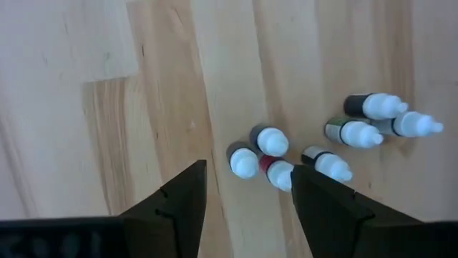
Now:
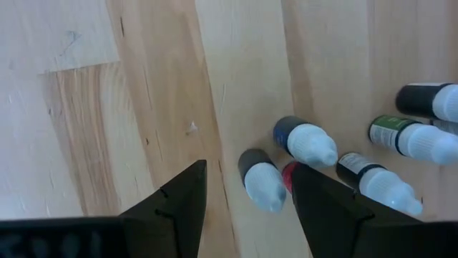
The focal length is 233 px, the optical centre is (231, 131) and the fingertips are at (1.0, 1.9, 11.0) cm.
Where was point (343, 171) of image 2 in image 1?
[305, 158]
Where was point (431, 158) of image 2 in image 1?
[360, 145]
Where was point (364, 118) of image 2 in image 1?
[321, 119]
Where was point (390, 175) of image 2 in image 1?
[334, 157]
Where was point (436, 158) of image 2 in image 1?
[364, 144]
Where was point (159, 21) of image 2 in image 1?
[170, 47]
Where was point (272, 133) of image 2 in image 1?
[249, 133]
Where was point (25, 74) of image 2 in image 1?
[70, 83]
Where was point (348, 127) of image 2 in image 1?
[309, 125]
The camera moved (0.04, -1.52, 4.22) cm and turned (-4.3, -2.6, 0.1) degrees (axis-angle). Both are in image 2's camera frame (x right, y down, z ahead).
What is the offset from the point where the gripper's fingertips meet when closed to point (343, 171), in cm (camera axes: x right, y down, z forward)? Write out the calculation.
Match in image 1: (305, 158)
Lens distortion: small
Corrected for the turn = (305, 158) rotated by (4.3, 2.6, -0.1) degrees = (316, 141)
Disparity in y = 141 - 171 = -30 px
Pixels from centre = 141 - 131 = 10 px
Depth = (focal length · move down - pixels from centre · move ahead) / disparity = (233 · (-1.52) - 10 · 4.22) / (-30) = (-354.16 - 42.2) / (-30) = -396.36 / (-30) = 13.2 cm
Right of the camera ≈ 6.5 cm
Down from the camera ≈ 2.3 cm
From the fingertips = (right, down, depth) - fingertips = (6.5, 2.3, 13.2) - (1.0, 1.9, 11.0) = (5.5, 0.4, 2.2) cm
Between the fingers? no
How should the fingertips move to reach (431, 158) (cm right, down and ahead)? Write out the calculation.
Match in image 1: (360, 145)
Lens distortion: small
Corrected for the turn = (360, 145) rotated by (4.3, 2.6, -0.1) degrees = (374, 127)
Disparity in x = 374 - 431 = -57 px
Pixels from centre = 374 - 231 = 143 px
Depth = (focal length · move right - pixels from centre · move ahead) / disparity = (233 · 0.04 - 143 · 4.22) / (-57) = (9.32 - 603.46) / (-57) = -594.14 / (-57) = 10.4 cm
Right of the camera ≈ 9.1 cm
Down from the camera ≈ 1.2 cm
From the fingertips = (right, down, depth) - fingertips = (9.1, 1.2, 10.4) - (1.0, 1.9, 11.0) = (8.1, -0.7, -0.6) cm
Between the fingers? no
